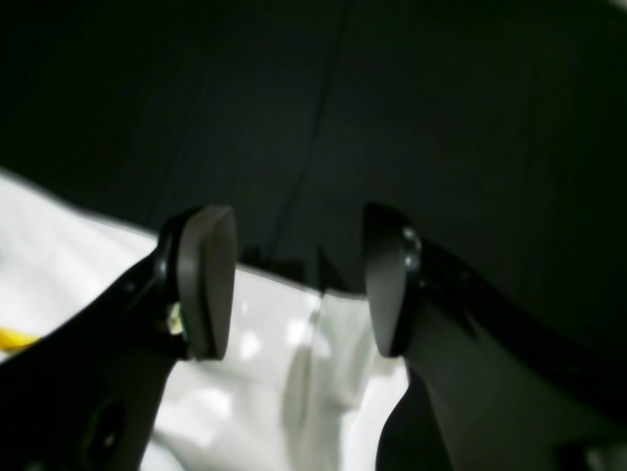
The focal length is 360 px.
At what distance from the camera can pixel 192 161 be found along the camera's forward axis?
292 mm

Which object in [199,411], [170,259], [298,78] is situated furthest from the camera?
[298,78]

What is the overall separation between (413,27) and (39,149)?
38.4cm

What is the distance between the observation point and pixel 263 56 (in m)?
0.339

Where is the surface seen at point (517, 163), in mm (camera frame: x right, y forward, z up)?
(208, 378, 74)

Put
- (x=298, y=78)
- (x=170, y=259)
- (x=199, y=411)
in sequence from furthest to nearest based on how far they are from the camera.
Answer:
(x=298, y=78) > (x=199, y=411) > (x=170, y=259)

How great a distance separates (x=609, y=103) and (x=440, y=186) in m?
0.276

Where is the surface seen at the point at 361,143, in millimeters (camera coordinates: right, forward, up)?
(44, 337, 85)

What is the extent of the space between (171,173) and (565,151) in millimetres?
406

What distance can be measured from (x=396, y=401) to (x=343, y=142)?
8.67 inches

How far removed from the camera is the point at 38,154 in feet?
0.869

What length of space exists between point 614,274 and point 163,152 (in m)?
0.440

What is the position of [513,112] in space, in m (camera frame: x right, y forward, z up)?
(0.216, 0.398, 0.133)

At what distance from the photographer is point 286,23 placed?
0.358 meters

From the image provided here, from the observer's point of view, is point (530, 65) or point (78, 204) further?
point (530, 65)

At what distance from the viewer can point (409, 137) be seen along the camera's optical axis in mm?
352

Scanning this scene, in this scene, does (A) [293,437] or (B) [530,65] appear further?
(B) [530,65]

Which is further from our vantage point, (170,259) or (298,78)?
(298,78)

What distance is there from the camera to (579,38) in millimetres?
467

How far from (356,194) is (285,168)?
68 millimetres

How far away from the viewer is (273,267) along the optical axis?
11.12 inches

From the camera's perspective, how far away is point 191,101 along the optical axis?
1.010 feet

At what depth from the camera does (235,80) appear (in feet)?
1.064
